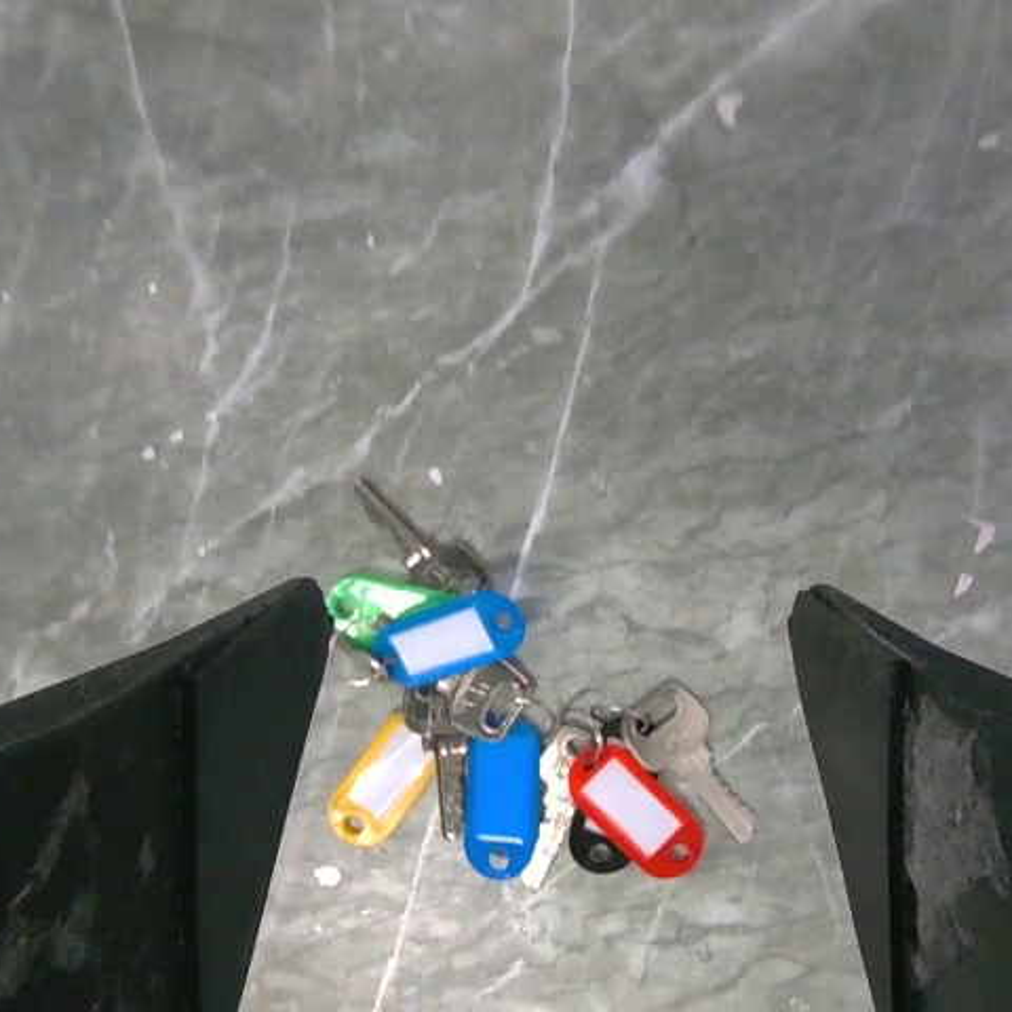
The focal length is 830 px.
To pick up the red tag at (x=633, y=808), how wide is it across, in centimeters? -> The red tag at (x=633, y=808) is roughly 2.4 cm across.
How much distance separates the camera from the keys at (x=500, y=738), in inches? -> The depth of the keys at (x=500, y=738) is 9.9 in.
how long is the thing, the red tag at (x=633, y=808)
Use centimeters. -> The longest visible dimension of the red tag at (x=633, y=808) is 4.8 cm.
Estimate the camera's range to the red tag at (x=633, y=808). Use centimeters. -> The z-distance from the camera to the red tag at (x=633, y=808) is 24.6 cm.
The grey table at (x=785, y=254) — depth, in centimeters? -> The grey table at (x=785, y=254) lies at roughly 24.6 cm from the camera.
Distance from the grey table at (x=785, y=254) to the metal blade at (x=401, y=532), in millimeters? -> The Euclidean distance from the metal blade at (x=401, y=532) to the grey table at (x=785, y=254) measures 142 mm.
